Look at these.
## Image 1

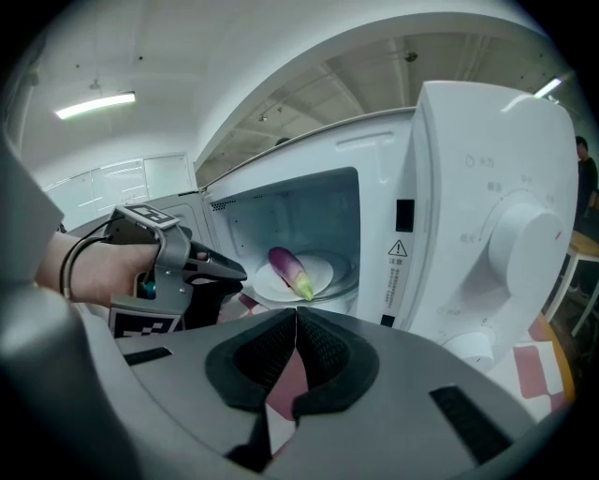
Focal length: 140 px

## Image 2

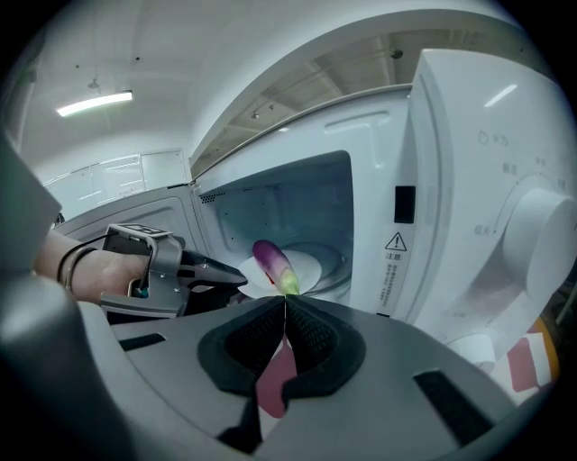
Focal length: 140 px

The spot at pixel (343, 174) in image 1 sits 11.0 cm from the camera.
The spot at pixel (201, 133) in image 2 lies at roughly 197.2 cm from the camera.
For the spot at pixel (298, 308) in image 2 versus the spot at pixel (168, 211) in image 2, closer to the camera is the spot at pixel (298, 308) in image 2.
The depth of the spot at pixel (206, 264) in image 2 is 16.0 cm.
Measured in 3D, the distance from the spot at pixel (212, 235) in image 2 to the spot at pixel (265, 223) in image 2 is 18.1 cm.
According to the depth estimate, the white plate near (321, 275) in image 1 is 27.3 cm from the camera.
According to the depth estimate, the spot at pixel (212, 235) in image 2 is 28.3 cm from the camera.
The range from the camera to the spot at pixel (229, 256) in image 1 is 31.1 cm.
